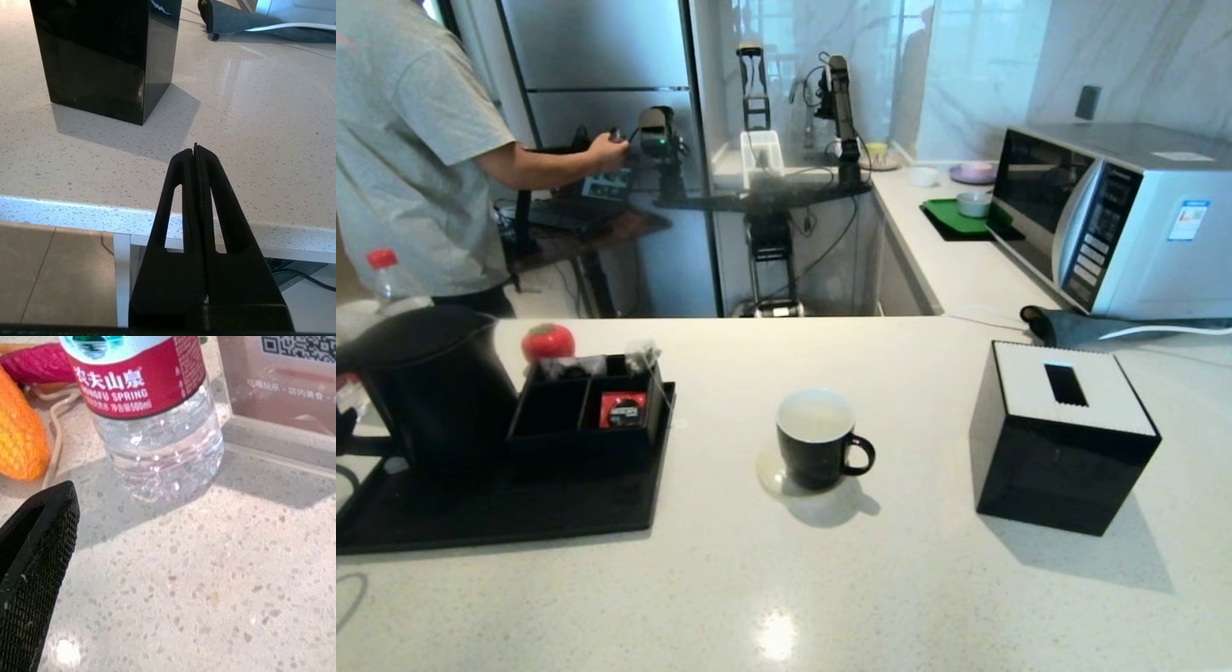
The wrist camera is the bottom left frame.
For this image, determine the depth of the surface at (283, 388). [millimeters] Leave out the unit.
291

How far is the surface at (52, 461) away from the surface at (10, 393)? [millimeters] Leave out the unit.
50

At what distance from the camera does the surface at (52, 461) appear? [millimeters] Leave out the unit.
342

So how far is the surface at (332, 623) from the surface at (101, 579)? [millimeters] Leave out the unit.
114

